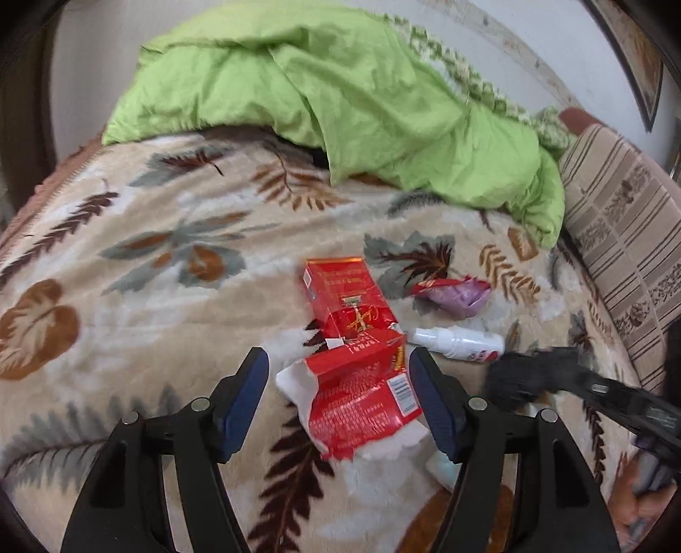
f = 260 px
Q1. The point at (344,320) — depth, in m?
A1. 0.188 meters

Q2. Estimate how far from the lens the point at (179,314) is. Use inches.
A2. 6.6 inches

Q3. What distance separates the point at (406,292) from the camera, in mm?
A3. 257 millimeters

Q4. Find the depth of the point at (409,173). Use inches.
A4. 16.9 inches

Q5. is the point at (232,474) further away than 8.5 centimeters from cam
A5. yes

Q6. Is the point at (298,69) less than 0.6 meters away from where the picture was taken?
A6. yes

